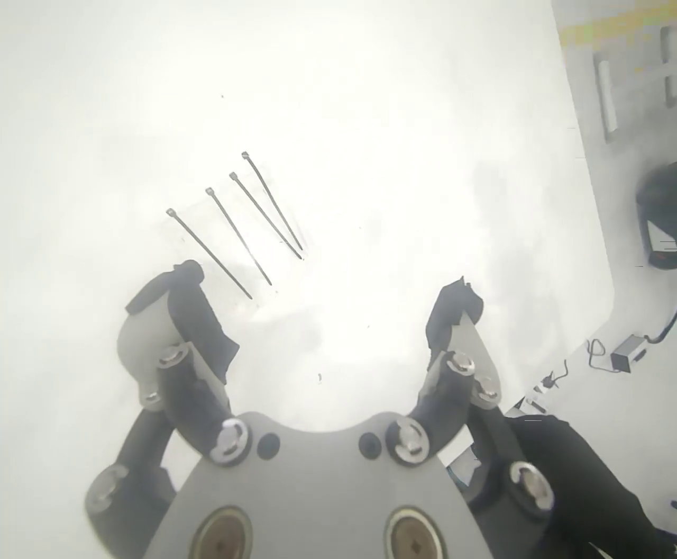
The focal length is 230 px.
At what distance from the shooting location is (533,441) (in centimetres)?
82.6

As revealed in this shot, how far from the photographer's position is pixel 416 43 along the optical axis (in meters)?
0.270

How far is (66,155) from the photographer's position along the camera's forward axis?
0.185 meters

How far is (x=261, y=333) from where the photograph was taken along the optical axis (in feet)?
0.771

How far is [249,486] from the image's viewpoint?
51 mm

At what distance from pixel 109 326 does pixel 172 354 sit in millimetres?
180

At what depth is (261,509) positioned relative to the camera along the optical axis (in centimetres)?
4.8

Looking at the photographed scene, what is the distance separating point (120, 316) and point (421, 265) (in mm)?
310

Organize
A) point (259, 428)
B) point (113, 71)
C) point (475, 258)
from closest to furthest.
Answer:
1. point (259, 428)
2. point (113, 71)
3. point (475, 258)

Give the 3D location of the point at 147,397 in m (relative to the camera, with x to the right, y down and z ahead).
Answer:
(-0.057, 0.038, 0.076)

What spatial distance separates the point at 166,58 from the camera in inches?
7.89

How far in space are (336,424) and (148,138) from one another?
33.1 centimetres

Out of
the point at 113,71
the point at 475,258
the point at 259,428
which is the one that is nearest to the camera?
the point at 259,428

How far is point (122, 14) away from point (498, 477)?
363 millimetres

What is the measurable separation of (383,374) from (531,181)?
1.143ft

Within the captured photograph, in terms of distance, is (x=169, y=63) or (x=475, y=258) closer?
(x=169, y=63)

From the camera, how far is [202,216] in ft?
0.705

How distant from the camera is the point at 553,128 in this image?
0.348 m

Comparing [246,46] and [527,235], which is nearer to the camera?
[246,46]

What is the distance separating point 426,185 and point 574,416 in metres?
2.151

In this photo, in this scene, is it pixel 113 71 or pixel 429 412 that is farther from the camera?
pixel 113 71

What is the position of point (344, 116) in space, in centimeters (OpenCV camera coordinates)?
(2.0, -17.1, 25.0)

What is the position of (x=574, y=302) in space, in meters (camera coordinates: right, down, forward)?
(0.404, 0.040, 0.383)
